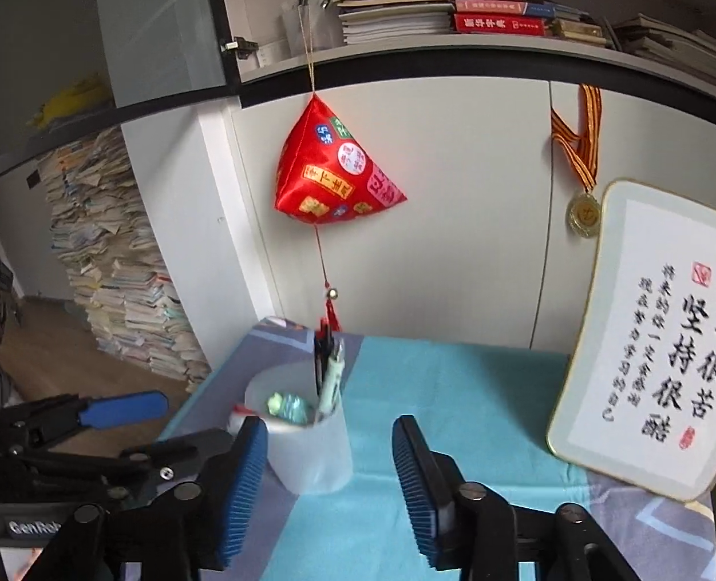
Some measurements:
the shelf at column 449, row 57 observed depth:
42.0 centimetres
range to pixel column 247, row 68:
54.3 centimetres
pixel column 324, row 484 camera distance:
25.1 centimetres
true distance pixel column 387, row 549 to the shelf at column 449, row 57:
58.3 centimetres
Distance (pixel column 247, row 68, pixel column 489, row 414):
67.0 centimetres
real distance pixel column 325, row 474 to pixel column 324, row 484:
1.5 centimetres
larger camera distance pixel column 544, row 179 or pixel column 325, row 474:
pixel column 544, row 179
